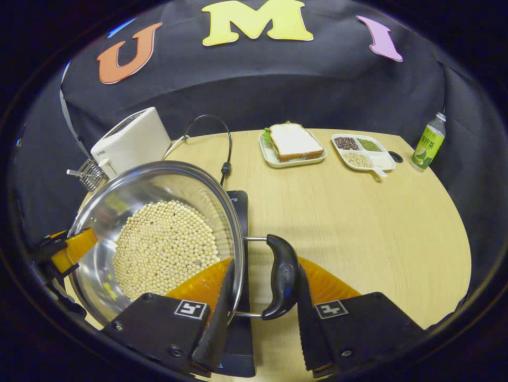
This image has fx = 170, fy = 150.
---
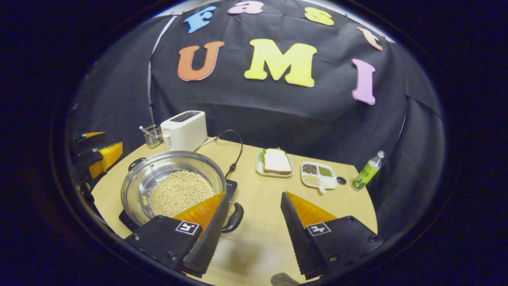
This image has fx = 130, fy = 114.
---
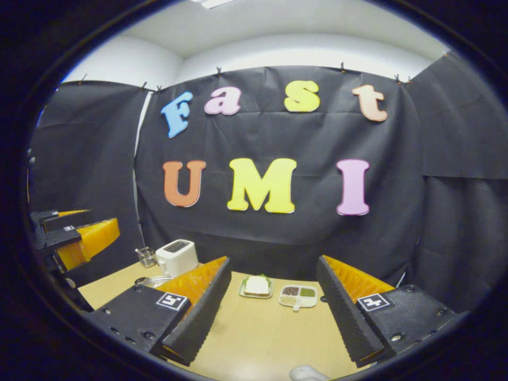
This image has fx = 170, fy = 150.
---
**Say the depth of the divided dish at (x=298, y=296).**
Approx. 559 millimeters.

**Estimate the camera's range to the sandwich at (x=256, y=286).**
Approx. 616 millimeters.

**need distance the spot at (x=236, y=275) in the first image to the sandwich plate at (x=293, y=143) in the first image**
Approx. 342 millimeters.

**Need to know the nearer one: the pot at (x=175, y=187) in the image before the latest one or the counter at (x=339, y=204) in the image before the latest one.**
The pot.

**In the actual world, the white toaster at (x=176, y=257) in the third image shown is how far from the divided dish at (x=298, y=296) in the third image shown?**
Approx. 575 millimeters.

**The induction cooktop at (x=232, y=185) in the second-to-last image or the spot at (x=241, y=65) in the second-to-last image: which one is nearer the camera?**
The induction cooktop at (x=232, y=185) in the second-to-last image.

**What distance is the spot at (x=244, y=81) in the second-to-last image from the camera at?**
Approx. 586 millimeters.

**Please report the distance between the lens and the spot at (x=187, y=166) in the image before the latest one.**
Approx. 309 millimeters.

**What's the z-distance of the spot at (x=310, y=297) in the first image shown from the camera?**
Approx. 76 millimeters.

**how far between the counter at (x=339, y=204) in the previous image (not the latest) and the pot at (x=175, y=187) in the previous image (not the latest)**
Approx. 523 millimeters.

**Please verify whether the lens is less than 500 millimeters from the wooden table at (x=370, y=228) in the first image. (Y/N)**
Y.

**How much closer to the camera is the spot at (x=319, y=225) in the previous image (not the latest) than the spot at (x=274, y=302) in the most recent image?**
484 millimeters.

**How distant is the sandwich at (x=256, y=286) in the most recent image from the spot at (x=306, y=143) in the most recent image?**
Approx. 818 millimeters.

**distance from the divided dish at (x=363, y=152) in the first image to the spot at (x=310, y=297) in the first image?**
Approx. 431 millimeters.

